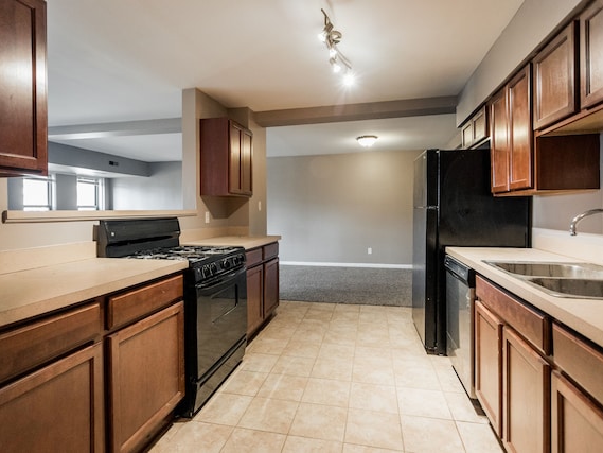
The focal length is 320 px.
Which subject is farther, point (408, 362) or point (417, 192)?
point (417, 192)

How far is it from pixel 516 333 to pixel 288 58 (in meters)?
2.42

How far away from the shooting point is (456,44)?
2.35 m

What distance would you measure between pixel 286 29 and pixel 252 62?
0.57 meters

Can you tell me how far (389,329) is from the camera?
10.5ft

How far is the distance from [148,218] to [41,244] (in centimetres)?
79

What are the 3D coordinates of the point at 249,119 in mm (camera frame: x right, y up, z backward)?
(-611, 1262, -3802)

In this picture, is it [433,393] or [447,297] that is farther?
[447,297]

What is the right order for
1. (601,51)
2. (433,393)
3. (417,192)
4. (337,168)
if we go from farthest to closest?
(337,168)
(417,192)
(433,393)
(601,51)

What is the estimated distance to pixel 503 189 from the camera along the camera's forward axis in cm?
214

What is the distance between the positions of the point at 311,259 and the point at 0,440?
6225mm

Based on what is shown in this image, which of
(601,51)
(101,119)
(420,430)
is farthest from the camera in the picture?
(101,119)

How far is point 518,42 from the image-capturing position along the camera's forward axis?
1.90 metres

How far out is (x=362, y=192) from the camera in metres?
6.73

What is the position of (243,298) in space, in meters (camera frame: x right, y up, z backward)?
(-0.46, -0.57, -2.54)

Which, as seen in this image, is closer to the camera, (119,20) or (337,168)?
(119,20)

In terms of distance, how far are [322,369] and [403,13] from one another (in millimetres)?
2483

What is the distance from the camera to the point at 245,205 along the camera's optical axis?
382 cm

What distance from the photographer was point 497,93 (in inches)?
91.3

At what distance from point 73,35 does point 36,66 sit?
1.32 metres

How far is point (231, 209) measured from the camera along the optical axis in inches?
151

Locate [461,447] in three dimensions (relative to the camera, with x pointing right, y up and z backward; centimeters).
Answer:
(80, -110, -160)

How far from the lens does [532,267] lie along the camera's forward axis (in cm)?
179
